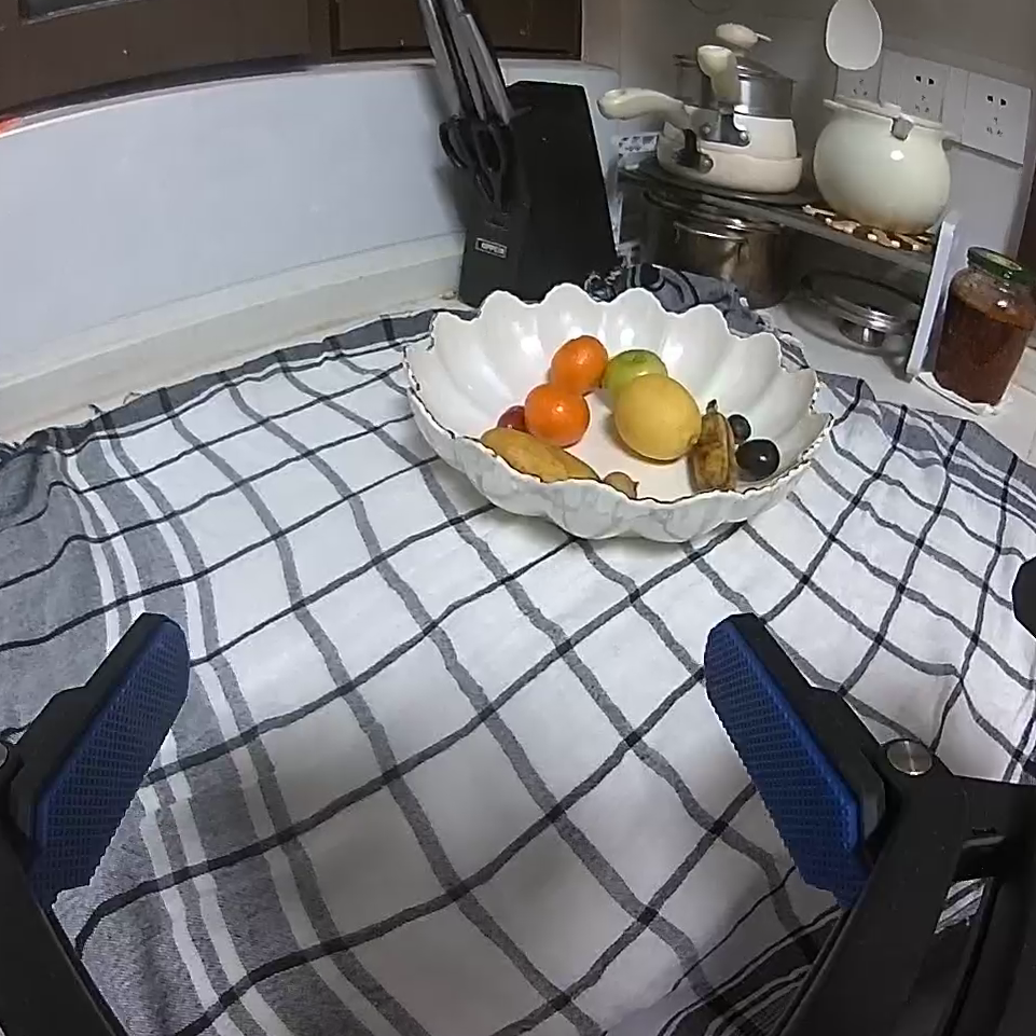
Between the claim that the jar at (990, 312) is further left than the lemon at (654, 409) and the claim that the lemon is further left than the jar, which is mistaken, the second claim or the first claim?
[A] the first claim
[B] the second claim
Answer:
A
To approach the jar, should a gripper at the image's centre head right or left in the picture?
[A] left
[B] right
Answer:
B
